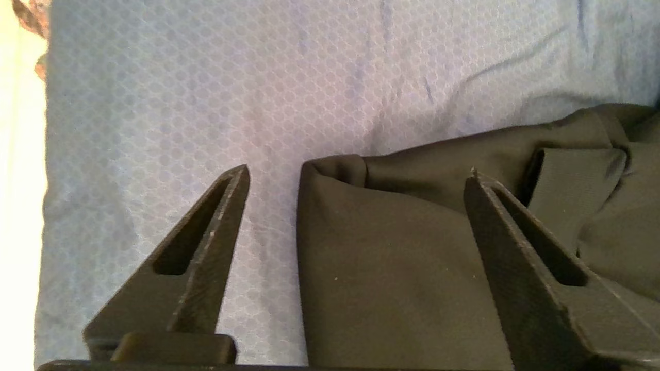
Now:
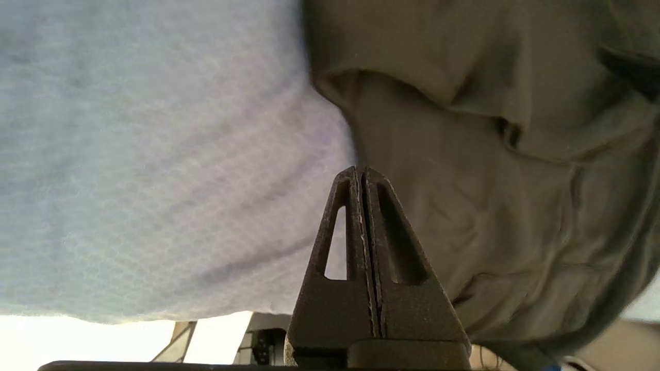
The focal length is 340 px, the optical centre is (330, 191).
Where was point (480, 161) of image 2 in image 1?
out of view
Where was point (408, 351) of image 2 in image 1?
on the gripper
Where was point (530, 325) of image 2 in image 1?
out of view
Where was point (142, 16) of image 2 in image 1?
out of view
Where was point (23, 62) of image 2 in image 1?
out of view
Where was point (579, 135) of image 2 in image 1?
out of view
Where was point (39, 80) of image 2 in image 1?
out of view
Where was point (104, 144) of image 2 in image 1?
out of view
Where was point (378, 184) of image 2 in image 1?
on the gripper
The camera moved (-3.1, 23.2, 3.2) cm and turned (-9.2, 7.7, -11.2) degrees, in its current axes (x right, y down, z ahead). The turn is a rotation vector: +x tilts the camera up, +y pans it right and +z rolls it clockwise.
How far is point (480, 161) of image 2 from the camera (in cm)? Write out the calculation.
In image 1: out of view, so can't triangulate
Depth by eye ≈ 27.0 cm
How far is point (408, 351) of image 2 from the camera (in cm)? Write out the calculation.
In image 1: it moves with the camera, so can't triangulate
Depth by eye ≈ 6.8 cm
